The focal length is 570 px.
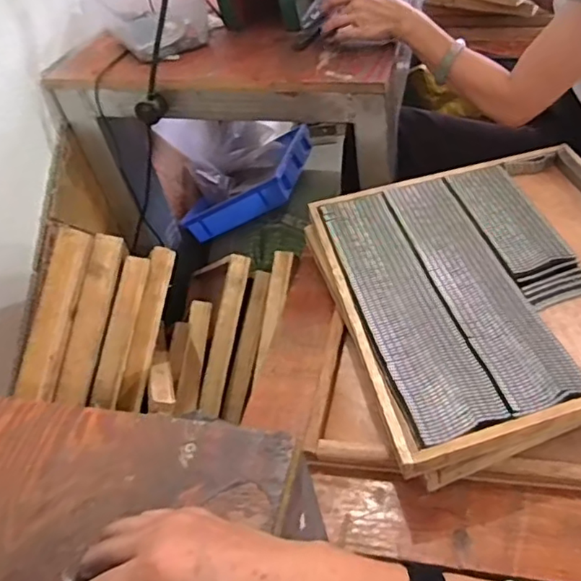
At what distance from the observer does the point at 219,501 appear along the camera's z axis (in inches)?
14.86

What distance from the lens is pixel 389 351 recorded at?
587mm

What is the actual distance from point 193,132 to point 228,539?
1.133 meters

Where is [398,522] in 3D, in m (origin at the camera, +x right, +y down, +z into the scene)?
(0.109, 0.230, 0.564)

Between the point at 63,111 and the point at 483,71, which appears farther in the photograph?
the point at 63,111

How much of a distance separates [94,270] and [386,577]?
18.30 inches

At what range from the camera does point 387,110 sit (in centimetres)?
76.2

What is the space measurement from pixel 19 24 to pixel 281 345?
56.7cm

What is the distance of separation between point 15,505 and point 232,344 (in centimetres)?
44.4

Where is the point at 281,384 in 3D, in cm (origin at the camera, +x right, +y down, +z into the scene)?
(-0.7, 11.3, 70.2)

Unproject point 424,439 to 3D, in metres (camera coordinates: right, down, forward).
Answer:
(0.125, 0.137, 0.517)

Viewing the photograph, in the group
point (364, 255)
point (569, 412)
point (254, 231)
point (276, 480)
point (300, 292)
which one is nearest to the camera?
point (276, 480)

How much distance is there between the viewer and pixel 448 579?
0.316 m

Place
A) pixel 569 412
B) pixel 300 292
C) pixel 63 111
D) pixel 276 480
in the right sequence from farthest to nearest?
pixel 63 111 > pixel 300 292 > pixel 569 412 > pixel 276 480

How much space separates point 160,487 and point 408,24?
0.682 metres

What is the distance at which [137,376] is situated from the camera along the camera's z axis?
722 mm

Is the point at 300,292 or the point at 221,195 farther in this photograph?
the point at 221,195

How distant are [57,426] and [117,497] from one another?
79mm

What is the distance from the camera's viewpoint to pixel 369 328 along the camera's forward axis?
614 mm

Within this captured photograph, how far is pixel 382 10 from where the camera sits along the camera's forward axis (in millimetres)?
771

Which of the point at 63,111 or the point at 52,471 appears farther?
the point at 63,111

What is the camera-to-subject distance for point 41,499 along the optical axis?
0.400 m

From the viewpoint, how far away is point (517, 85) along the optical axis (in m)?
0.741
